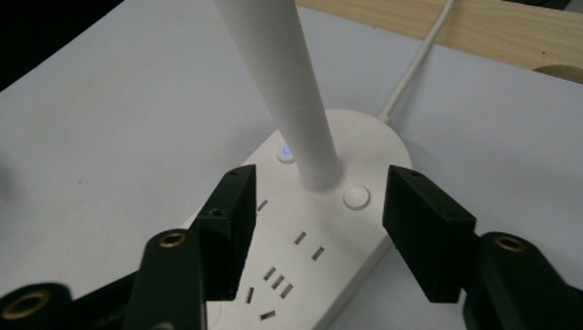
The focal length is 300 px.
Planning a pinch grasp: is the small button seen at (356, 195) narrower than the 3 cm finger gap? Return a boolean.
True
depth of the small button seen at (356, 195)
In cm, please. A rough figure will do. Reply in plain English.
Relative to the camera, the small button seen at (356, 195) sits at a depth of 16 cm.
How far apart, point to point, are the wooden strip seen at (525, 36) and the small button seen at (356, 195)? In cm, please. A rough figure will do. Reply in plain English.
The distance of the wooden strip seen at (525, 36) from the small button seen at (356, 195) is about 22 cm.
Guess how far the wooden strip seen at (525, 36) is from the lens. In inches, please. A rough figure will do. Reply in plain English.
Measured from the camera, the wooden strip seen at (525, 36) is 10 in away.
